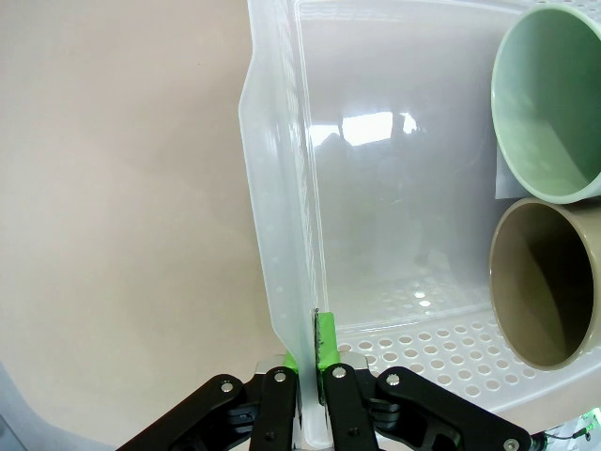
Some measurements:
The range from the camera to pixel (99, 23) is 16.4cm.
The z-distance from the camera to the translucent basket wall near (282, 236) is 9.6cm.
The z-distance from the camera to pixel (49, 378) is 29.4cm.
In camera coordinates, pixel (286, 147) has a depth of 9.2cm.
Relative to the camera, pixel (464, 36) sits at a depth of 15.5cm.
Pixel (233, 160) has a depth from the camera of 19.2cm.
